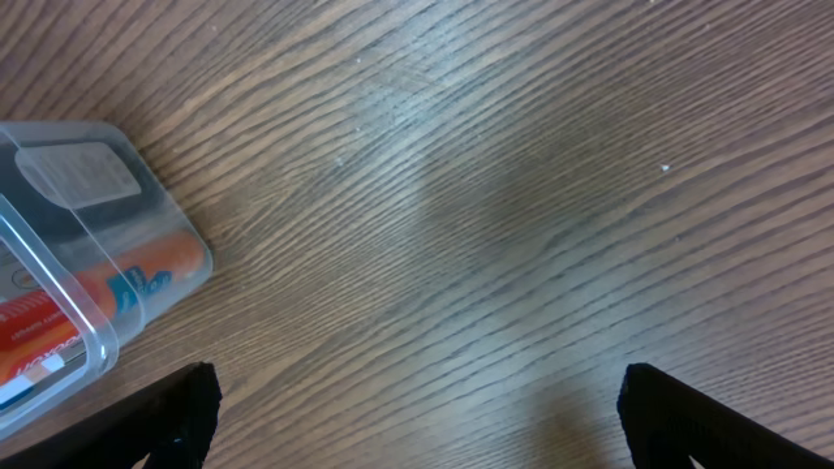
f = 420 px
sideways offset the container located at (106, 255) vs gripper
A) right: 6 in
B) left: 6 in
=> B) left: 6 in
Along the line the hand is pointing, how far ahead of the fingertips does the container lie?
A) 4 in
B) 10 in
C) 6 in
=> A) 4 in
